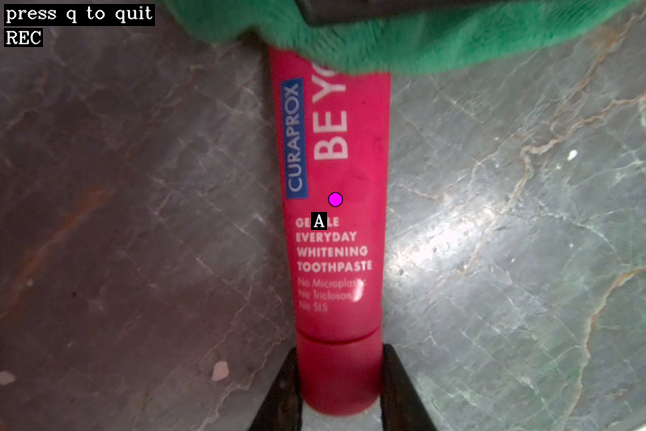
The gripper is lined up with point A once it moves 0.2 centimetres left and 5.8 centimetres up.
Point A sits 7.3 centimetres from the camera.
